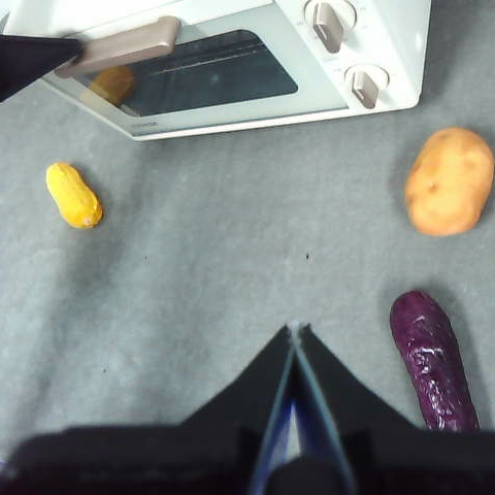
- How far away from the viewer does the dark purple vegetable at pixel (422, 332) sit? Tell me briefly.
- The dark purple vegetable at pixel (422, 332) sits about 13.6 in away.
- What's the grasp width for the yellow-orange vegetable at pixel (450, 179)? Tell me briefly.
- Roughly 2.4 in.
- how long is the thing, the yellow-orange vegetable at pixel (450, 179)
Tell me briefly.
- Approximately 3.5 in.
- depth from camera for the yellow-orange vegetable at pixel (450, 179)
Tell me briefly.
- Around 14.0 in.
